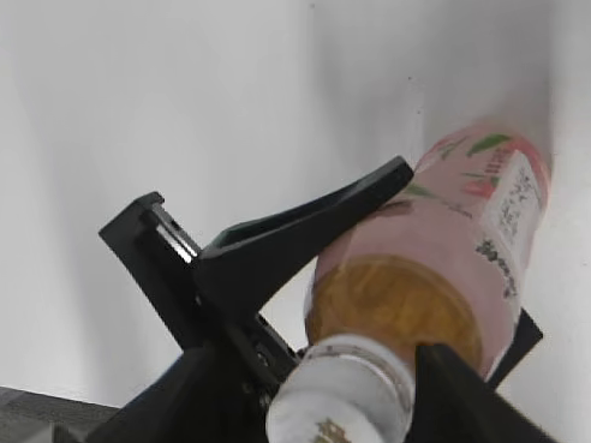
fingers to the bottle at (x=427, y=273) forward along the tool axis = 4.6 centimetres
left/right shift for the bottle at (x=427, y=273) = right: 3.2 centimetres
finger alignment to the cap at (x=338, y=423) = right: 0.5 centimetres, down: 1.3 centimetres
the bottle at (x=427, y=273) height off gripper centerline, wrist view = up: 0.4 centimetres
